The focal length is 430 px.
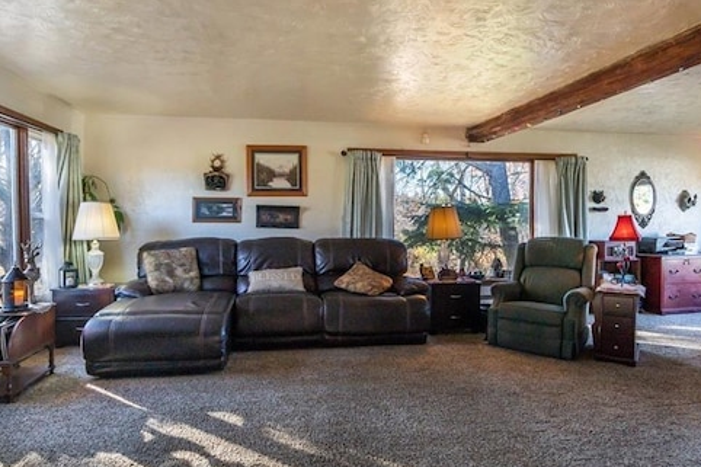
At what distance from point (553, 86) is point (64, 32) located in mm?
3800

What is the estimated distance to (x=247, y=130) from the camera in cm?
511

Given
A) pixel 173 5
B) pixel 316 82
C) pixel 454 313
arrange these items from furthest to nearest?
pixel 454 313, pixel 316 82, pixel 173 5

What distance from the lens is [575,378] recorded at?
318cm

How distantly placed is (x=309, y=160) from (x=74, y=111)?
8.50 feet

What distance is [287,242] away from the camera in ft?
15.6

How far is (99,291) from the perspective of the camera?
4026mm

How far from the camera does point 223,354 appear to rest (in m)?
3.34

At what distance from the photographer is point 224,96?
4.16 m

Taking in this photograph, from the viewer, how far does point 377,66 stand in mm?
3303

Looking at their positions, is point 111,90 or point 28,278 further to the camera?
point 111,90

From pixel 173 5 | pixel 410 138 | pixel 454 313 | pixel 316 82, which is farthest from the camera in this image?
pixel 410 138

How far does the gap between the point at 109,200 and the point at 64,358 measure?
76.4 inches

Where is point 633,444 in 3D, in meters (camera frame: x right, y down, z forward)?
(1.48, 1.10, 2.24)

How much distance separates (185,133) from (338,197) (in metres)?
1.95

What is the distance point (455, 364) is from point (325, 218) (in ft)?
8.14

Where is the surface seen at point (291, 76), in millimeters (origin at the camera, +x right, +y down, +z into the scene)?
(-489, -1305, 3553)

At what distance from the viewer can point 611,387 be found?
3005 mm

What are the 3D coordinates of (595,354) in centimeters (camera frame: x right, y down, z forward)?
(208, 102, 363)

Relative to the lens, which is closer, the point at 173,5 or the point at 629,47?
the point at 173,5

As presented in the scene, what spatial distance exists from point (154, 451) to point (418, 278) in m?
3.28

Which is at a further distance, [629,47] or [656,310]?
[656,310]

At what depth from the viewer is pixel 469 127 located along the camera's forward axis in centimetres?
545
